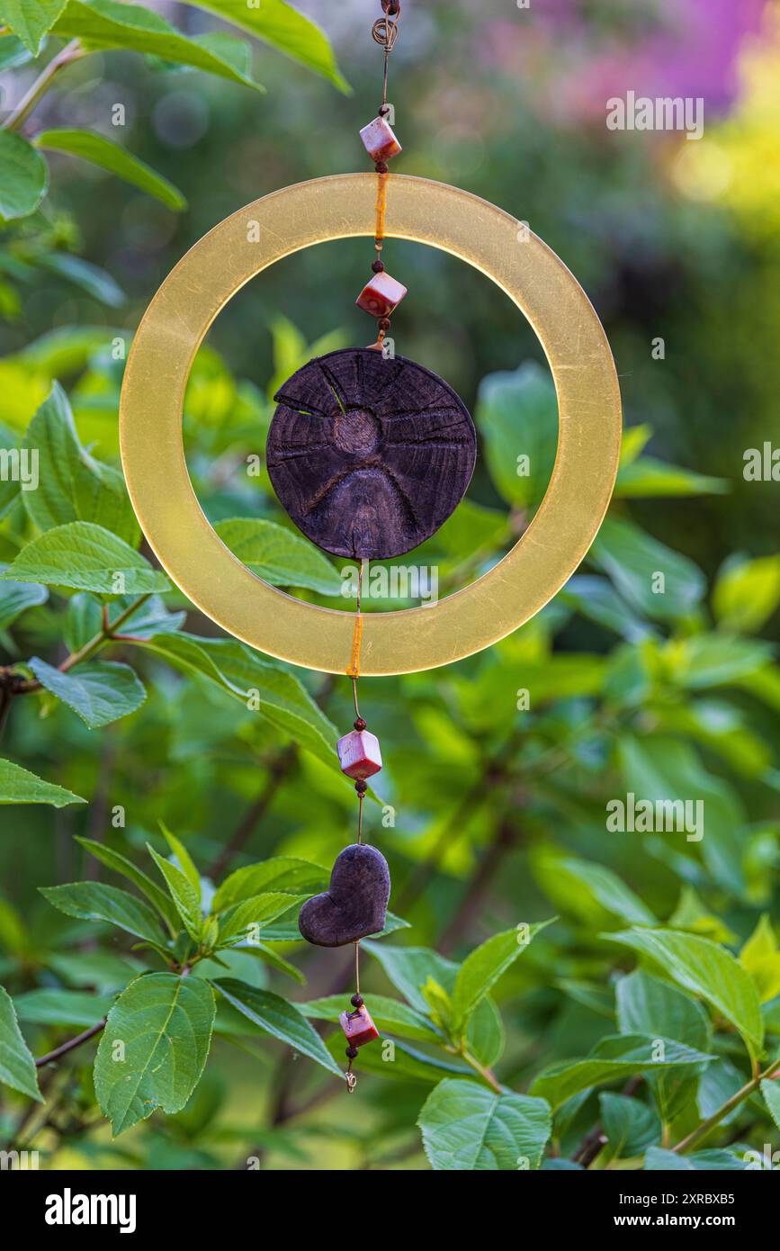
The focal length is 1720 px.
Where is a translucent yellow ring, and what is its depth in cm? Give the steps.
Position in the image: (454, 238)
Opposite edges: (121, 418), (619, 429)
Span in the image = sqrt((619 - 121)^2 + (429 - 418)^2) = 498 px
Actual span: about 15.8 cm
Depth = focal length * actual span / span in the image = 1720 * 15.8 / 498 = 54.6 cm
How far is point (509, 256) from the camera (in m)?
0.54
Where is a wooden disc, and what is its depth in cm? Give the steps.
Position in the image: (369, 453)
Opposite edges: (311, 361), (421, 541)
Span in the image = sqrt((421 - 311)^2 + (541 - 361)^2) = 211 px
Actual span: about 6.7 cm
Depth = focal length * actual span / span in the image = 1720 * 6.7 / 211 = 54.6 cm
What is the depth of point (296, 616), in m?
0.55
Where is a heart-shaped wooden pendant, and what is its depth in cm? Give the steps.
Position in the image: (349, 900)
Opposite edges: (317, 946), (381, 853)
Span in the image = sqrt((381 - 317)^2 + (946 - 853)^2) = 113 px
Actual span: about 3.5 cm
Depth = focal length * actual span / span in the image = 1720 * 3.5 / 113 = 53.3 cm
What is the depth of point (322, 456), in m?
0.55
